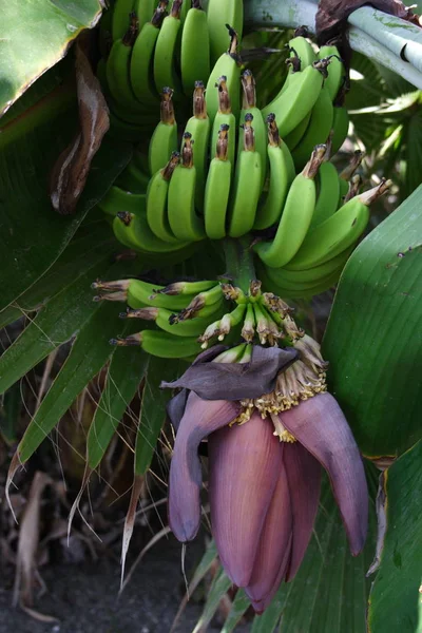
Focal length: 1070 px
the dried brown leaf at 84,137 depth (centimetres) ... 123
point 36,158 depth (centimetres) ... 128
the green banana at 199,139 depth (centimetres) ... 123
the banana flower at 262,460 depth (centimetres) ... 113
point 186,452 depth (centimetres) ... 113
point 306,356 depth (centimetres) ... 116
